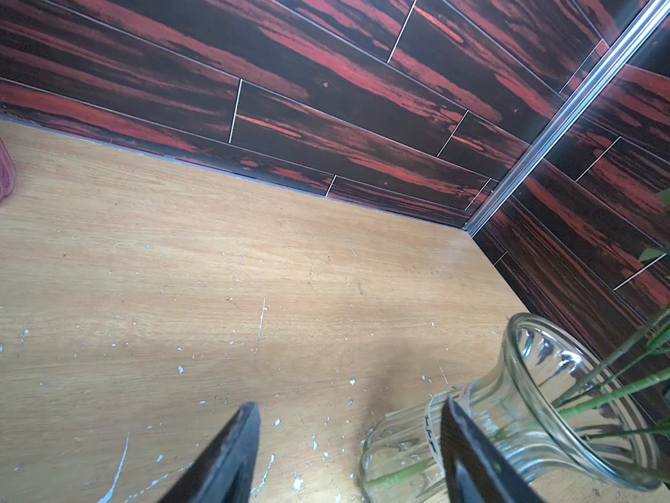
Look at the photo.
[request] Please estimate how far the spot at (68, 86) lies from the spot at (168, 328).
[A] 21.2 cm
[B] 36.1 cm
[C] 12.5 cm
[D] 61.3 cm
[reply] [B]
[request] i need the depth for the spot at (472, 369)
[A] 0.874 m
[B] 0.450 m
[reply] [B]
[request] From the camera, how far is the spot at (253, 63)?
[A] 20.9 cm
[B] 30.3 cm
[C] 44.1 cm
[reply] [C]
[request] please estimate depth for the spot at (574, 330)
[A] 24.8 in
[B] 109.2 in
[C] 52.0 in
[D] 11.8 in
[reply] [A]
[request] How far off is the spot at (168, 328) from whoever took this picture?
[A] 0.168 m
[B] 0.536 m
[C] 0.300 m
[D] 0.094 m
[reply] [C]
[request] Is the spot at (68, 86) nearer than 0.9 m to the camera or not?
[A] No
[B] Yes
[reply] [B]
